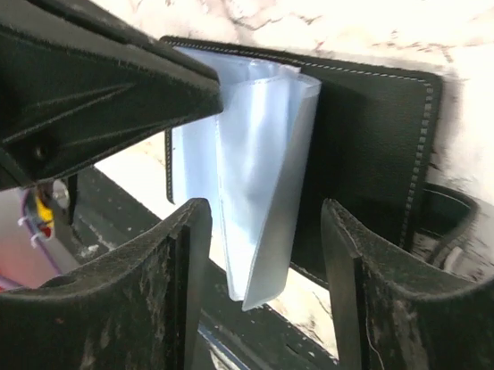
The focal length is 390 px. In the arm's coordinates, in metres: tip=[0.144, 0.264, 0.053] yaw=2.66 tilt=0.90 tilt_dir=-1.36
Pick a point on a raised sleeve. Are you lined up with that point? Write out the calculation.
Raised sleeve: pixel (259, 166)
Going straight down, the gripper lands at: (285, 198)
Error right in the picture ≈ -0.010 m
Error up in the picture ≈ 0.013 m
Picture right, in the arm's axes = (cos(yaw), sin(yaw)) = (cos(2.66), sin(2.66)) = (-0.886, 0.463)
Picture up, in the arm's axes = (-sin(yaw), cos(yaw)) = (-0.463, -0.886)
Move = error right × picture right + error up × picture up = -0.010 × (-0.886, 0.463) + 0.013 × (-0.463, -0.886) = (0.003, -0.016) m
Target = tip + move = (0.144, 0.264) + (0.003, -0.016) = (0.147, 0.248) m
Distance to move = √(0.003² + (-0.016)²) = 0.016 m
Lined up (within 0.02 m)? 0.016 < 0.02, so yes
